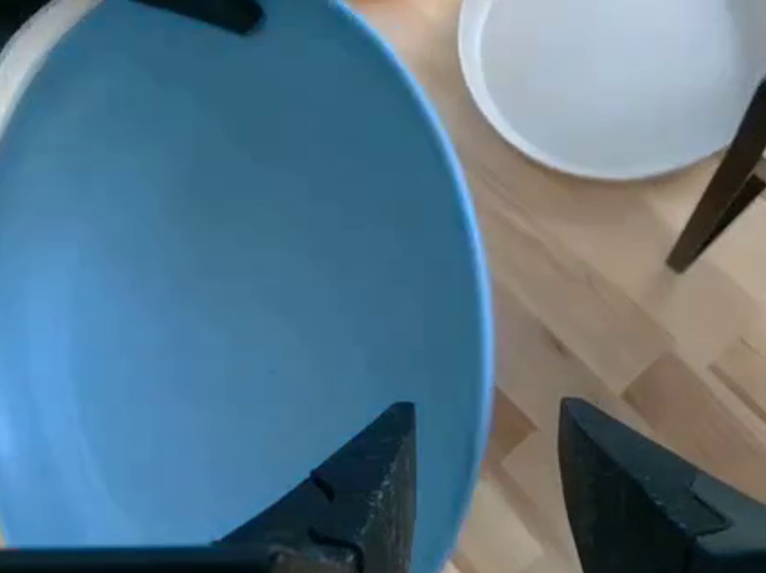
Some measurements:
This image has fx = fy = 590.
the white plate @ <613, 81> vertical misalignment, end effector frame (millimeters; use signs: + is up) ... +70
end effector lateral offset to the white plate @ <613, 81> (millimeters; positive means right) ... +96
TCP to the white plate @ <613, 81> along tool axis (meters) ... 0.279
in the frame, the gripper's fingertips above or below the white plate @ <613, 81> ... below
